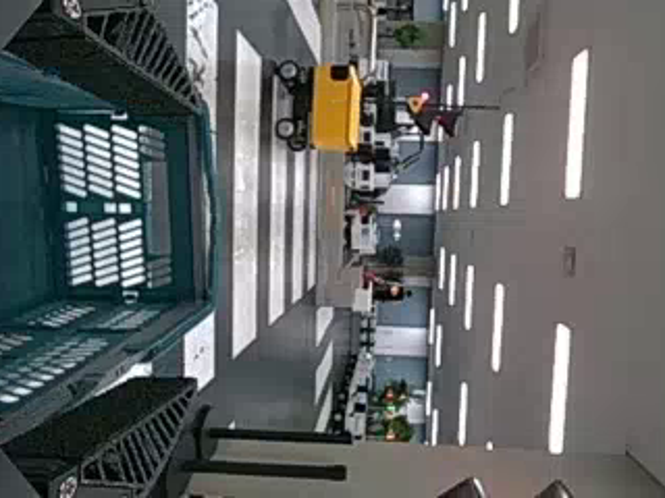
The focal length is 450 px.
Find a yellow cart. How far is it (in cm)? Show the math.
Position in the image: (335, 106)
Opposite edges: (316, 147), (319, 68)
Apparent size = sqrt((319 - 316)**2 + (147 - 68)**2) = 79 px
Physical size ~ 69.0 cm
Depth = focal length * physical size / apparent size = 450 * 69.0 / 79 = 393.0 cm
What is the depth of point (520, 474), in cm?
267.1
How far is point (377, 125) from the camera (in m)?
9.694
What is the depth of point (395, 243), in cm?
1395.4
